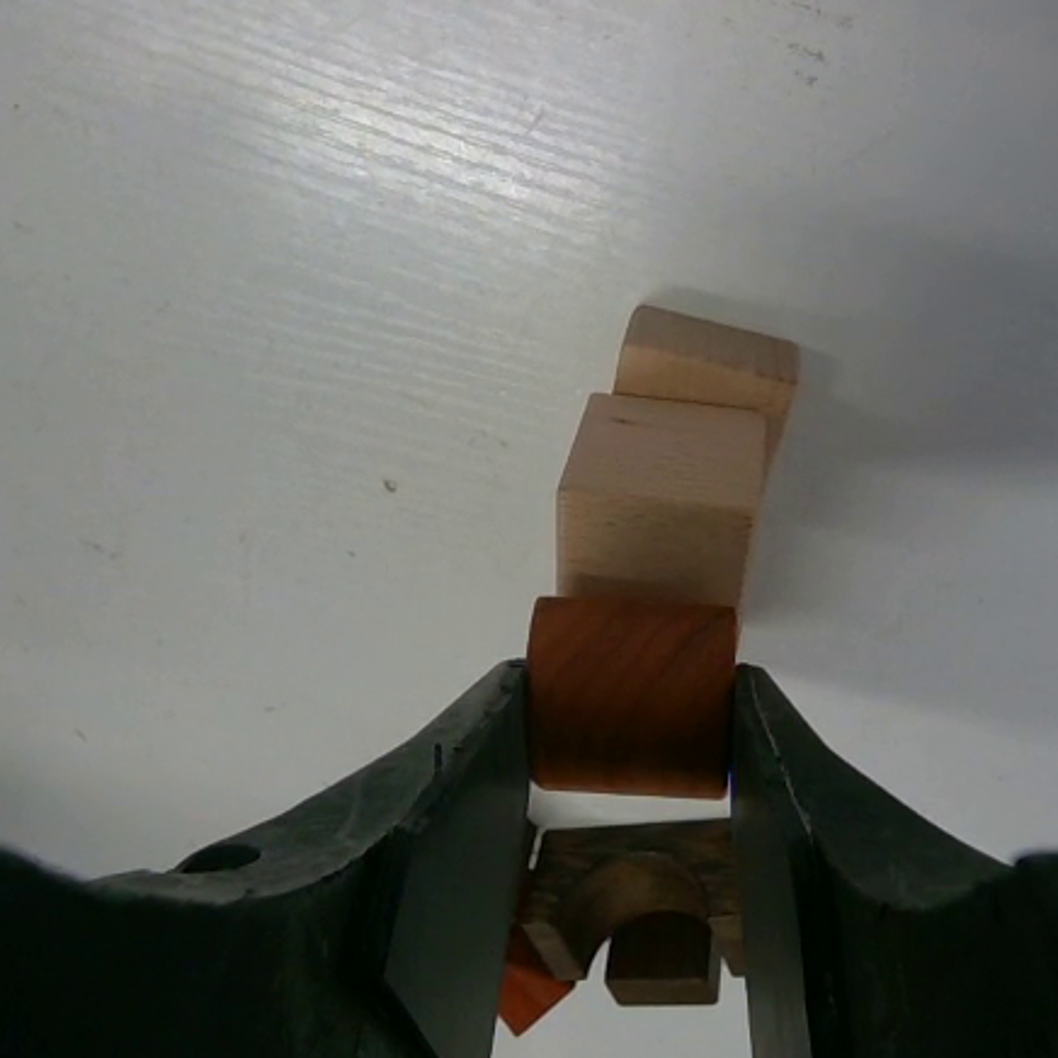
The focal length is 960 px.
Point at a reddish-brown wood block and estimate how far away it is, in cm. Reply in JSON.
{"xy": [634, 695], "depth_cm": 13.8}
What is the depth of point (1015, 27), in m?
0.132
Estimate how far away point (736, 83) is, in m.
0.141
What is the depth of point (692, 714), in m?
0.139
